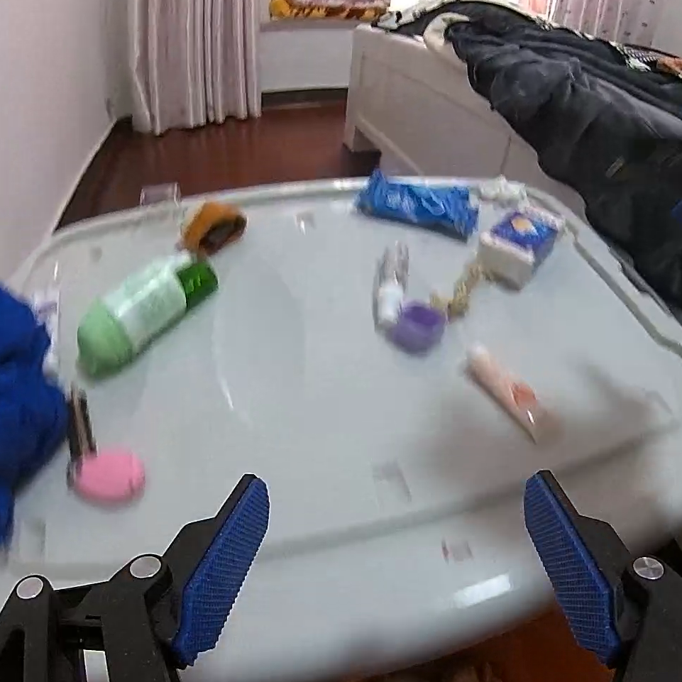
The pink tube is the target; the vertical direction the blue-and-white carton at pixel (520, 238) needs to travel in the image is down.
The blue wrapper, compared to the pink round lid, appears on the right side in the image.
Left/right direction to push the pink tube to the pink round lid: left.
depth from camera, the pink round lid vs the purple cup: closer
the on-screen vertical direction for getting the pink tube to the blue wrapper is up
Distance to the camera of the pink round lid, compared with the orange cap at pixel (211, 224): closer.
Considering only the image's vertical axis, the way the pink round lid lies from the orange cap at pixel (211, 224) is down.
